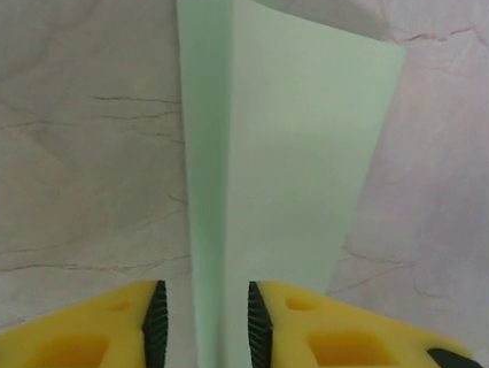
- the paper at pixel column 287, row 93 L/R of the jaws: Right
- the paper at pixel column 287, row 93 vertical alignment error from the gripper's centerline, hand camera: Up: 1.1 inches
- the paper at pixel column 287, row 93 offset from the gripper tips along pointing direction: 1.7 inches
